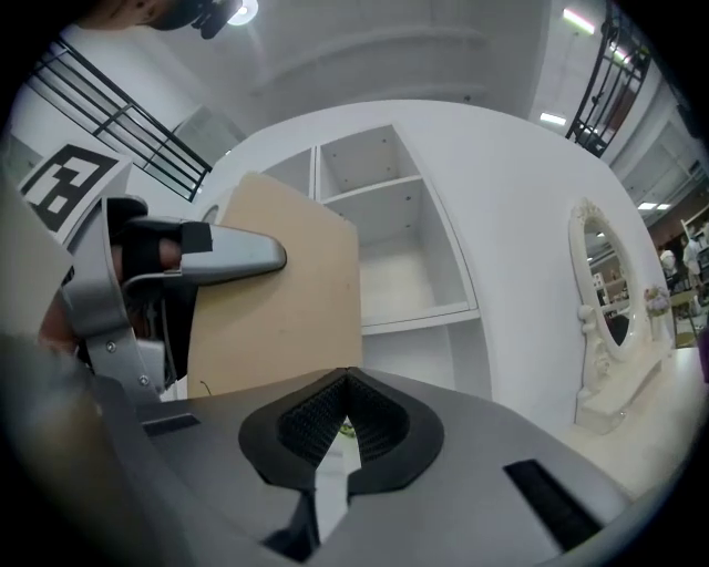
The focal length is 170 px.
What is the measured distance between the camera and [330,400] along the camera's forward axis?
8.7 cm

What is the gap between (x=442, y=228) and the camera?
0.300m

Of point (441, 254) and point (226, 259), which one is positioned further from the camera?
point (441, 254)

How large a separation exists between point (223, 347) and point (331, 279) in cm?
11.2

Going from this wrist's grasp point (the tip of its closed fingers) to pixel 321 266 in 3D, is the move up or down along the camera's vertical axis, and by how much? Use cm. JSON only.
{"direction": "up", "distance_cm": 6.9}

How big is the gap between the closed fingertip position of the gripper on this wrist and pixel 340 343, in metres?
0.056

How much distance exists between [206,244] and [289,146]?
1472 mm

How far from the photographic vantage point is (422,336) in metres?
0.463

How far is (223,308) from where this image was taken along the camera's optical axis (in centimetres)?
9.3

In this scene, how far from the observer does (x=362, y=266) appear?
57.2 centimetres

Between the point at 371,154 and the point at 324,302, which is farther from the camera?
the point at 371,154

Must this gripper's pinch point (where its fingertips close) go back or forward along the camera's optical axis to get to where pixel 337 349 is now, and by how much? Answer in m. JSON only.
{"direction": "forward", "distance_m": 0.050}

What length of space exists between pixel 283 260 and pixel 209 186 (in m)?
2.283

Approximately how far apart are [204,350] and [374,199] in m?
0.428

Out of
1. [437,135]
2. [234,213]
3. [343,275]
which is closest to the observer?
[234,213]

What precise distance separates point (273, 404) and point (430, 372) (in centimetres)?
49.0

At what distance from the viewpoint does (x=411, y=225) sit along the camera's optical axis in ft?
1.632

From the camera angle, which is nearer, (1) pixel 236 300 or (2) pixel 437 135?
(1) pixel 236 300

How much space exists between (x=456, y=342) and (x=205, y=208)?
1.143 m

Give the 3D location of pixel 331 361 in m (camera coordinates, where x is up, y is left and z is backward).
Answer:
(-0.074, 0.020, -0.148)

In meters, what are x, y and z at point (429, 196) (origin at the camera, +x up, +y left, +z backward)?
(0.189, -0.168, -0.326)

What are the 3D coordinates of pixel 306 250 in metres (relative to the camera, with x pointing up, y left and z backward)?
(0.030, 0.044, -0.153)

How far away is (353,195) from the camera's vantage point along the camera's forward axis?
375 millimetres

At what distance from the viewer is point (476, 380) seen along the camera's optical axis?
0.844 feet

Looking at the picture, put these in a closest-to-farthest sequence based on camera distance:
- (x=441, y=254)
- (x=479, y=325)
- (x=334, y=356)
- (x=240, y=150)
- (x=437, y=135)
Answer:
(x=334, y=356), (x=479, y=325), (x=441, y=254), (x=437, y=135), (x=240, y=150)

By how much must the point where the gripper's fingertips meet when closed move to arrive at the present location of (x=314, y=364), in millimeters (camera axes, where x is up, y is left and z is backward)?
(-18, 26, -27)

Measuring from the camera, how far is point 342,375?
9.9 cm
